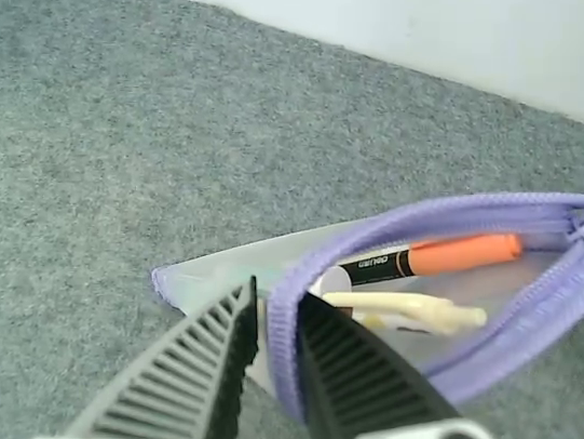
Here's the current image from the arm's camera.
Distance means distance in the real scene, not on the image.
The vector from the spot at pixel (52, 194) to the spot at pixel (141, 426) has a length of 274 mm.
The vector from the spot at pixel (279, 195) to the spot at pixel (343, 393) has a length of 265 mm.
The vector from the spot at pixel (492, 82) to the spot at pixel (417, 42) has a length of 81 mm.
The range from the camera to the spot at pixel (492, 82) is 435 mm.
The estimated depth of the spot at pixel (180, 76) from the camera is 380 mm.
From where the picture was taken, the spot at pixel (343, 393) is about 90 mm away.
